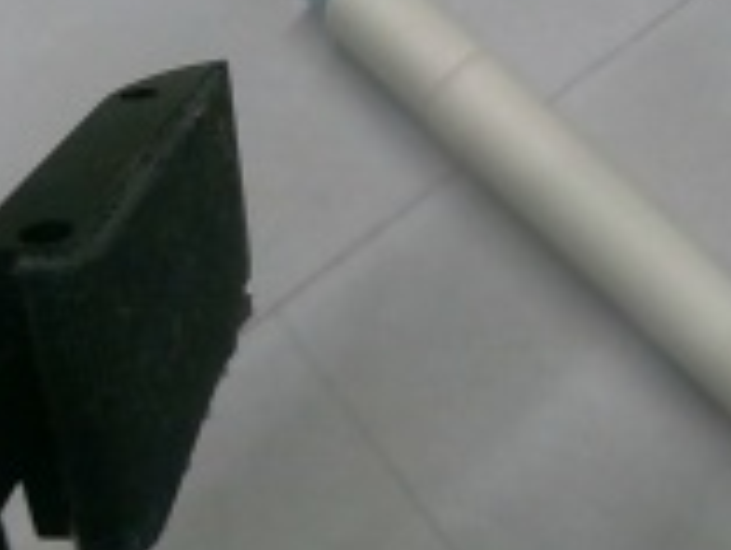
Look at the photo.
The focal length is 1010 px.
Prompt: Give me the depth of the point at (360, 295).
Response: Roughly 13.8 centimeters from the viewpoint.

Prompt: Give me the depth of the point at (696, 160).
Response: Roughly 13.6 centimeters from the viewpoint.

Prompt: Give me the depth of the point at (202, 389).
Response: Roughly 9.6 centimeters from the viewpoint.

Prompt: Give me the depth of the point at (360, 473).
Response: Roughly 13.3 centimeters from the viewpoint.

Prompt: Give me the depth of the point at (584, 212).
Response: Roughly 12.7 centimeters from the viewpoint.

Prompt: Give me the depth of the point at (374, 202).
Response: Roughly 14.1 centimeters from the viewpoint.

